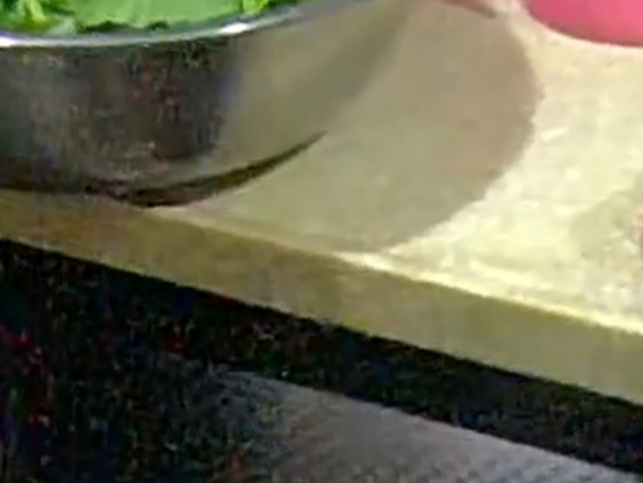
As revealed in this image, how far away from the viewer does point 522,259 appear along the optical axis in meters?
0.528

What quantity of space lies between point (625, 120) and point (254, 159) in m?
0.197

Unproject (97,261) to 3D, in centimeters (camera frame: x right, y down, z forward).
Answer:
(-9.8, 0.9, 57.0)

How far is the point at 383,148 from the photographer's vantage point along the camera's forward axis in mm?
576

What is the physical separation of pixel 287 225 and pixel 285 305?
0.035 metres

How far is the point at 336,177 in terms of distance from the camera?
1.843 ft

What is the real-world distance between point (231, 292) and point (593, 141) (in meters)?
0.191

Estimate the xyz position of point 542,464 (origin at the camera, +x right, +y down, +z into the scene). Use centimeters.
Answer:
(10.2, 10.3, 58.9)

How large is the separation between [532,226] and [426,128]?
0.248ft

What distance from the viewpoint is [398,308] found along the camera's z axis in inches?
20.79

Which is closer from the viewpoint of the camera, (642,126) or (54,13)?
(54,13)

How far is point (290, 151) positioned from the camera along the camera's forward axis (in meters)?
0.555

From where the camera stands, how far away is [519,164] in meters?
0.577

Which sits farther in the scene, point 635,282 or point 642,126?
point 642,126

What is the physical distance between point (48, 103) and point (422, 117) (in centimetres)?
17.3

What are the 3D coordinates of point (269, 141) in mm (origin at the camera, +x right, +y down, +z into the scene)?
(-22, -43, 550)

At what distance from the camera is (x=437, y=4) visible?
68.6cm

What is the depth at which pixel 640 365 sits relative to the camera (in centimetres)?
49.3

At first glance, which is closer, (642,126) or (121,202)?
(121,202)

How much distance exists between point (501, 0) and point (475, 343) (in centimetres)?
26.2

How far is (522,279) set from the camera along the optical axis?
51.6 centimetres
